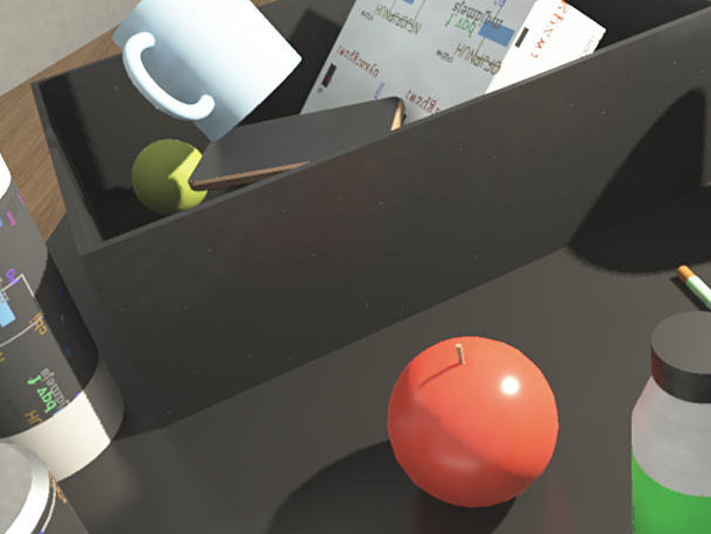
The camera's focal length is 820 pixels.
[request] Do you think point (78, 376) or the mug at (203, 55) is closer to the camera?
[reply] point (78, 376)
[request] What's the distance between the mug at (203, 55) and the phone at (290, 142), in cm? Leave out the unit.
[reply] 7.8
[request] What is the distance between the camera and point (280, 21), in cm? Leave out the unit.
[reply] 68.4
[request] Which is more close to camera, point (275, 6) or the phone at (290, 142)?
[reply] phone at (290, 142)
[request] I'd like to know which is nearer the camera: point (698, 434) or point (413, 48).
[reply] point (698, 434)
